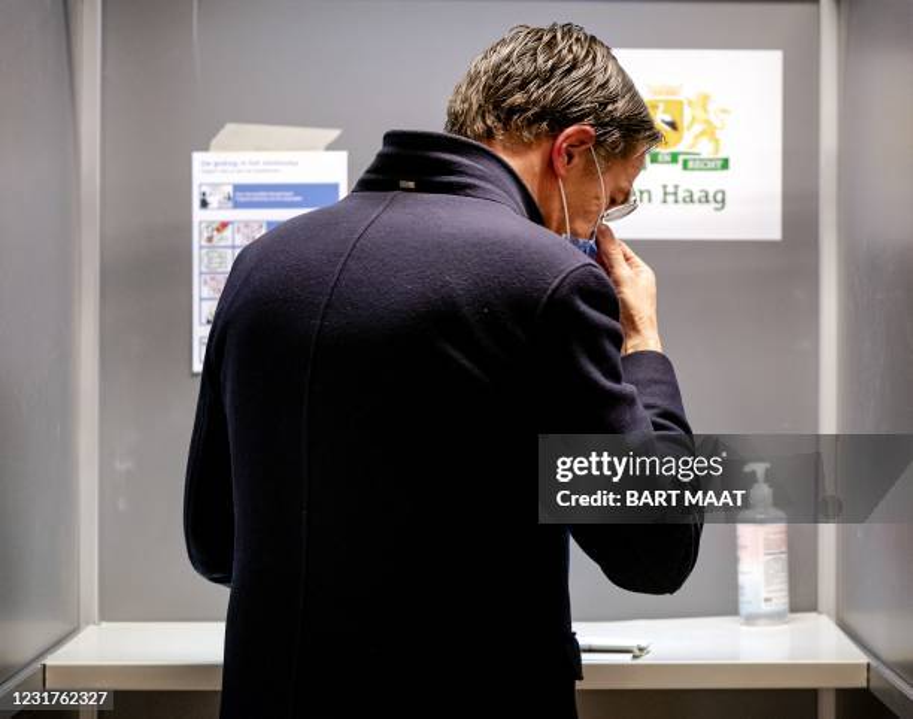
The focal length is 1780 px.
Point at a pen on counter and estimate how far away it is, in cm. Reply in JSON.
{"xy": [615, 648], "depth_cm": 220.4}
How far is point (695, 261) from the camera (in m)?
2.473
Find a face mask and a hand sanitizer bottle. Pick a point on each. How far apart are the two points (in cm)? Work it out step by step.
Face mask: at (584, 240), depth ≈ 196.5 cm
Hand sanitizer bottle: at (763, 555), depth ≈ 235.9 cm
Difference in the image plane ≈ 47.4 cm
Depth difference = 235.9 − 196.5 = 39.4 cm
Total distance = √(difference in the image plane² + depth difference²) = √(47.4² + 39.4²) = 61.6 cm
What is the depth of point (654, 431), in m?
1.723
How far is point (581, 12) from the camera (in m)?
2.467
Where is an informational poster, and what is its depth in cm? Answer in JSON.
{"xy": [249, 212], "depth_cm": 244.8}
